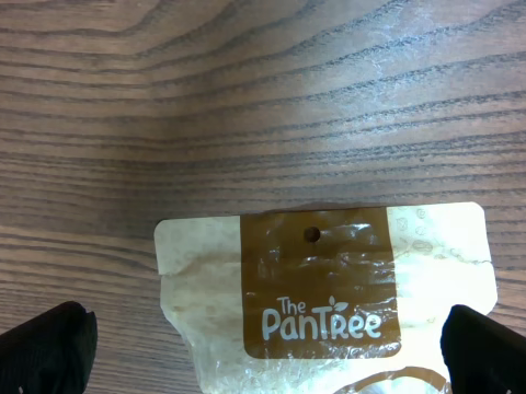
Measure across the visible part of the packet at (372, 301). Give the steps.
Physical size ≈ 15.9 cm
Edges: (164, 313), (496, 295)
Size in pixels = √((496 - 164)² + (313 - 295)²) = 332 px
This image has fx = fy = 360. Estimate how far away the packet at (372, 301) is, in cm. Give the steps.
Depth = focal length · physical size / size in pixels = 360 · 15.9 / 332 = 17.2 cm
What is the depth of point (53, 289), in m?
0.20
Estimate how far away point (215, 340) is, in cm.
17.1
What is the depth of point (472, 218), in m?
0.16
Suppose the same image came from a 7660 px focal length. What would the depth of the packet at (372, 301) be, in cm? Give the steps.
Depth = focal length · physical size / size in pixels = 7660 · 15.9 / 332 = 366.8 cm
